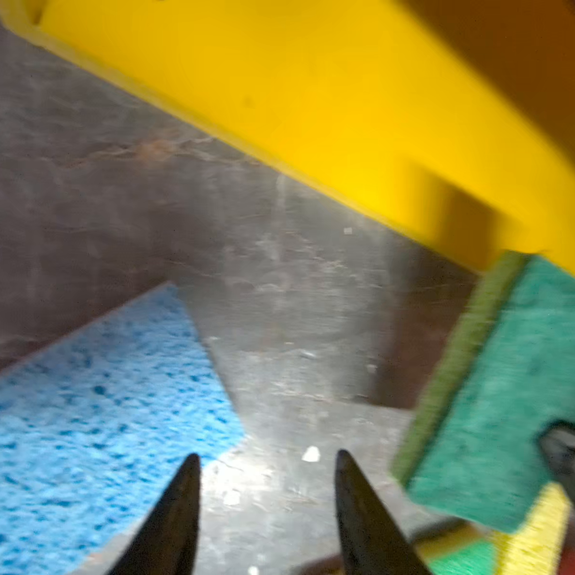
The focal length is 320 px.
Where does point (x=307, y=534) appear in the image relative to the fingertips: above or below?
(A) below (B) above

A

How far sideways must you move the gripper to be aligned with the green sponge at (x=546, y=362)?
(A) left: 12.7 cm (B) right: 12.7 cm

B

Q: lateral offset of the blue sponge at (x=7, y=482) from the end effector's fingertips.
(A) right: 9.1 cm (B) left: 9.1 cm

B

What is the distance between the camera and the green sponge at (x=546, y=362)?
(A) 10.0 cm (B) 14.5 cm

B

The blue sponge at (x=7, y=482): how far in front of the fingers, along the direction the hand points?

1.2 cm.

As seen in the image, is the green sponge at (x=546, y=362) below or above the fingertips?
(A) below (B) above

B

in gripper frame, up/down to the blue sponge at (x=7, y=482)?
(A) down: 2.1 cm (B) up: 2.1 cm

A

